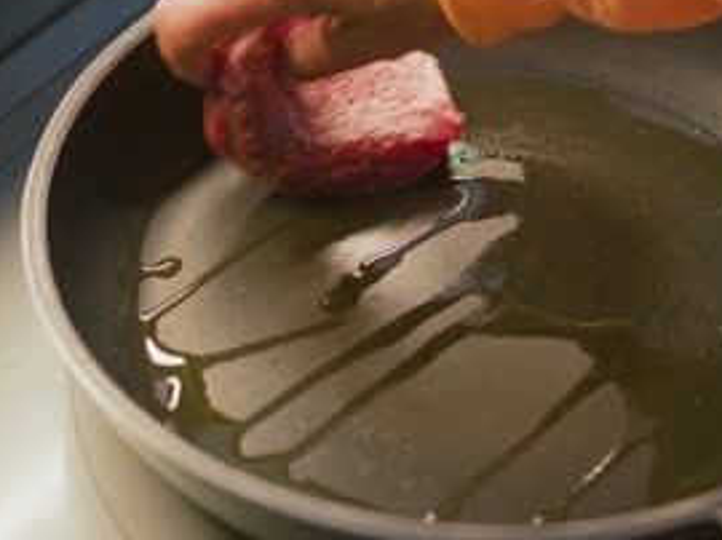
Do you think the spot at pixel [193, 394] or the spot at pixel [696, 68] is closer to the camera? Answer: The spot at pixel [193, 394]
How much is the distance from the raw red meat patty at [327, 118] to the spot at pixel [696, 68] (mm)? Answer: 132 mm
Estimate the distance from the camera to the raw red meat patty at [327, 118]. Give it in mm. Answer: 653 mm
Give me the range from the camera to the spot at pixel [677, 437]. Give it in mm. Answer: 574 mm
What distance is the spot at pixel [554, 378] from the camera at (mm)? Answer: 590 mm
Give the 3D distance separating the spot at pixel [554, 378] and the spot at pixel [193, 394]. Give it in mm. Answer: 104 mm
